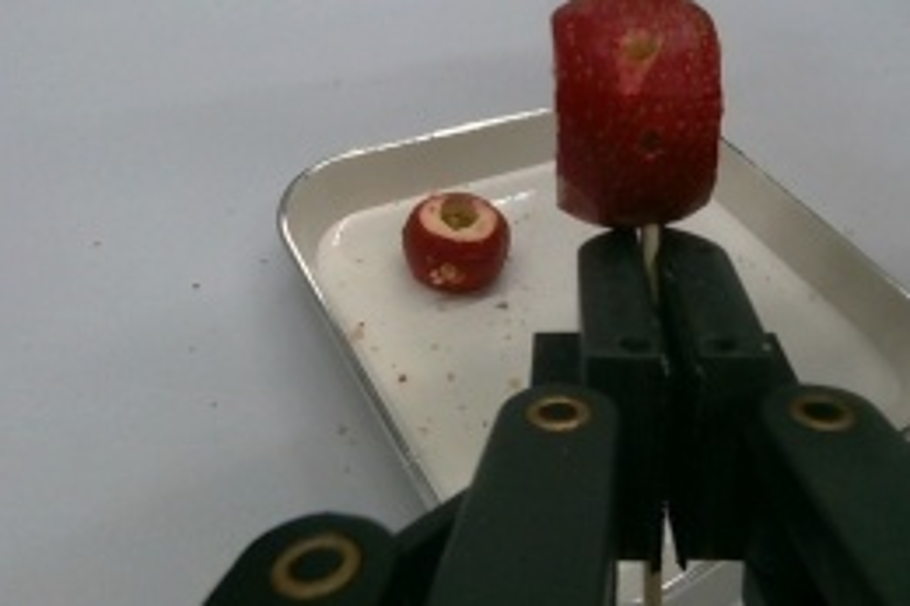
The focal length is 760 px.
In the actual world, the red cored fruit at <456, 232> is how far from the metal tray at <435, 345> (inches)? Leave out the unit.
1.2
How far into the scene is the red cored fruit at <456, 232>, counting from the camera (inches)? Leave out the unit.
8.0
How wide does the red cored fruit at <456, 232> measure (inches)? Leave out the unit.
1.1
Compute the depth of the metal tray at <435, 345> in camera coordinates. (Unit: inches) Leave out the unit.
7.8
